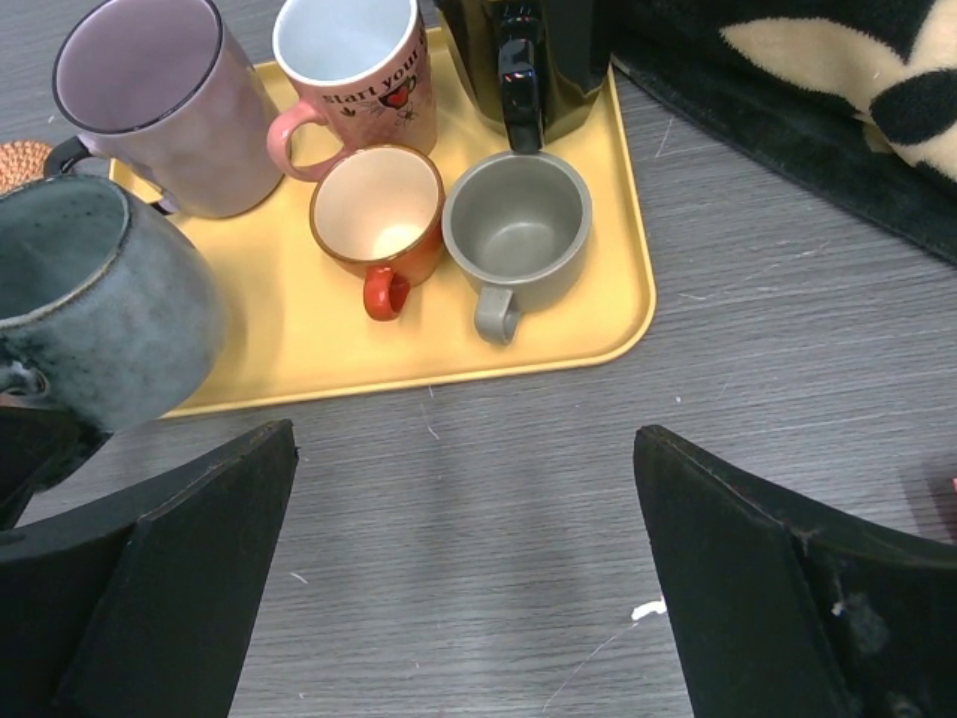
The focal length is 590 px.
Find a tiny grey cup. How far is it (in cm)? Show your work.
Location: (516, 217)
Endpoints: (494, 155), (549, 306)
Size in the image = √((549 - 494)² + (306 - 155)²) = 161 px
True size ≈ 7.4 cm
Distance from the camera = focal length × true size / size in the image = 590 × 7.4 / 161 = 27.1 cm
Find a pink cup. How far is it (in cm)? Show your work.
Location: (353, 59)
Endpoints: (296, 90), (431, 90)
Size in the image = 431 - 296 = 135 px
True size ≈ 6.5 cm
Distance from the camera = focal length × true size / size in the image = 590 × 6.5 / 135 = 28.4 cm
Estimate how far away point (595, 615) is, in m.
0.257
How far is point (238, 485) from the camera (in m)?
0.116
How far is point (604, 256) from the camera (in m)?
0.302
